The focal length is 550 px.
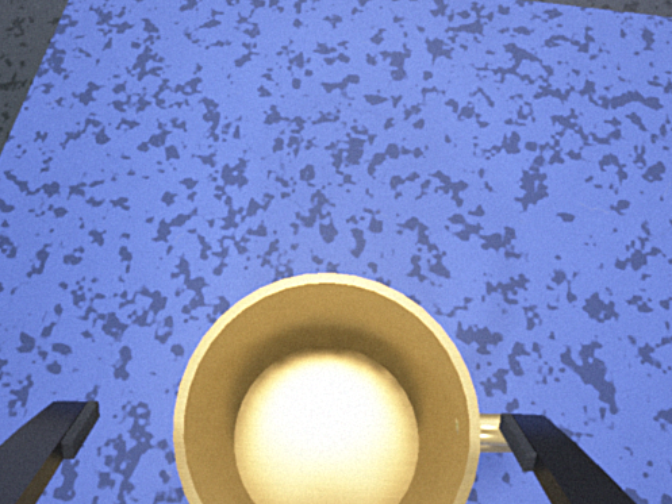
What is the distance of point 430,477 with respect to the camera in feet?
0.67

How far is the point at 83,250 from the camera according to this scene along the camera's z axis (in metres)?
0.29

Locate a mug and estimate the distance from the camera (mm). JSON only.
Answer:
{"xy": [329, 433], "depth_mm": 251}

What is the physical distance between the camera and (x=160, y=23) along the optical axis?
0.34 m

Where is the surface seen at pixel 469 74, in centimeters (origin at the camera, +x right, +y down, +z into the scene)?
(7.8, -10.4, 33.1)

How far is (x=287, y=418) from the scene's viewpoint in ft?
0.83

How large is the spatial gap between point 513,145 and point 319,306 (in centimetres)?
17.2

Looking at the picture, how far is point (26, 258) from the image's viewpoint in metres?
0.28

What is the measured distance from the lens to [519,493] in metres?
0.25

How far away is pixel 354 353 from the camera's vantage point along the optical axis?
0.27 metres

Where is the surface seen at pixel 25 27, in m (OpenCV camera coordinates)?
(-0.196, -0.141, 0.343)

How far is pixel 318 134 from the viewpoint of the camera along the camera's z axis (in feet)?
1.03
